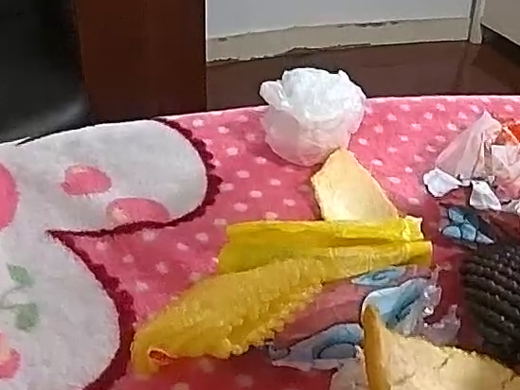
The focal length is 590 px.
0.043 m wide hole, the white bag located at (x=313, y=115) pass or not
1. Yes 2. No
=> 2.
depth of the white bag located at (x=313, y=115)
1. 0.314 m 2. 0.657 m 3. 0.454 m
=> 1.
